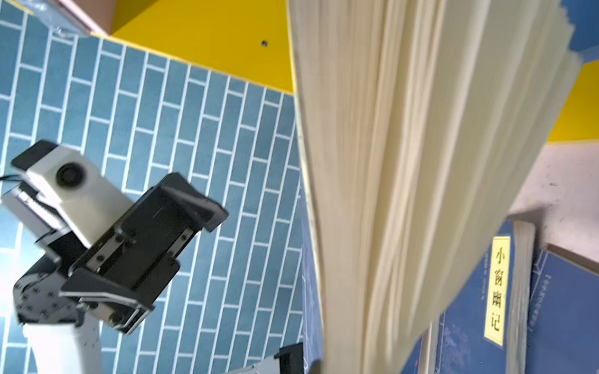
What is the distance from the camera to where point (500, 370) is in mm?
261

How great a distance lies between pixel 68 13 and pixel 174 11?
8.3cm

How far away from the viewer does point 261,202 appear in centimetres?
79.7

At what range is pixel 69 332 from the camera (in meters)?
0.37

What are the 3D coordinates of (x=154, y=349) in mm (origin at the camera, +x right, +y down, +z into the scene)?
(-329, 353, 791)

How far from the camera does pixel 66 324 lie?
363mm

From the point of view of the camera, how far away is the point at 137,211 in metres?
0.30

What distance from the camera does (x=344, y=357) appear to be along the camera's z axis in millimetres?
63

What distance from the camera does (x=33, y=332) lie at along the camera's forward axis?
0.36 m

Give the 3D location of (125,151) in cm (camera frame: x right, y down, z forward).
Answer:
(-36.3, -6.9, 74.0)

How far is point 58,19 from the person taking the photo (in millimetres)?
265

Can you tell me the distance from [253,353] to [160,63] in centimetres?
67.4

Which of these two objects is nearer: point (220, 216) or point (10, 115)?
point (220, 216)

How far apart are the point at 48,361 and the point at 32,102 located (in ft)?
1.73

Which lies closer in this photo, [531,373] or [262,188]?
[531,373]

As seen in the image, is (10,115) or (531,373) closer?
(531,373)

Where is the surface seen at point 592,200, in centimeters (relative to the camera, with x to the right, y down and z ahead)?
(23.8, 1.0, 23.2)

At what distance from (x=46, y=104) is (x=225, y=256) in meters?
0.45

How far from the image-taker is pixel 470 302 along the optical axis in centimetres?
32.1

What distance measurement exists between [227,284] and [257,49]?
60.0 centimetres

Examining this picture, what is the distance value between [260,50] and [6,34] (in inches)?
24.90
